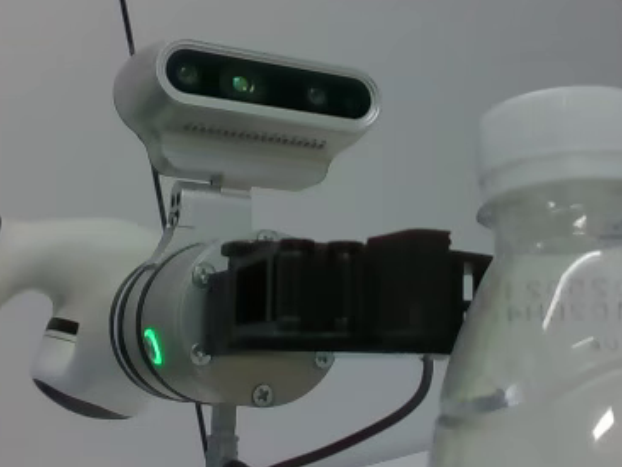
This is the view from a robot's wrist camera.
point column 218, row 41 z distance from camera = 30.8 inches
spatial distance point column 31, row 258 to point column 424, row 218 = 17.5 inches
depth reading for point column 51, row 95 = 30.0 inches
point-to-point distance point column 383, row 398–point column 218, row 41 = 12.4 inches
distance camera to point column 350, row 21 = 31.6 inches
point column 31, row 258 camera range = 17.4 inches
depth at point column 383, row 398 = 33.1 inches
